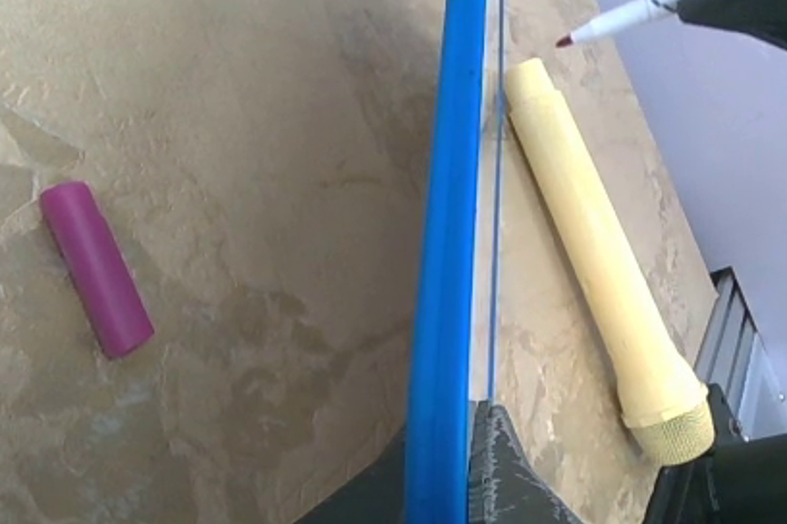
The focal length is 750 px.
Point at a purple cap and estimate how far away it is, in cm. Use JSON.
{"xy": [103, 284], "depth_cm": 17.7}
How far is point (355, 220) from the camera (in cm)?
27.7
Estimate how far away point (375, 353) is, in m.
0.27
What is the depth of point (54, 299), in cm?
17.5
